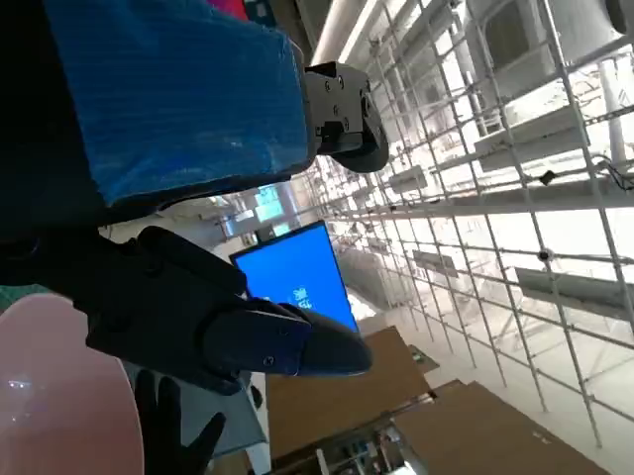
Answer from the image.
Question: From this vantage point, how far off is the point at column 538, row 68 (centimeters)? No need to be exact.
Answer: Depth: 257 cm.

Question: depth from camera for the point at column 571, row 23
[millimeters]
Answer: The point at column 571, row 23 sits about 2328 mm away.

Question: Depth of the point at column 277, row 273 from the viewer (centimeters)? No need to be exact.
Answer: I'd say 124 cm.

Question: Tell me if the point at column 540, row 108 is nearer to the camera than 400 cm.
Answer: yes

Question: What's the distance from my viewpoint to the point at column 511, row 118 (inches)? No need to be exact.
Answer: The camera is 116 in from the point at column 511, row 118.

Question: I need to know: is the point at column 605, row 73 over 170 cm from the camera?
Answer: yes

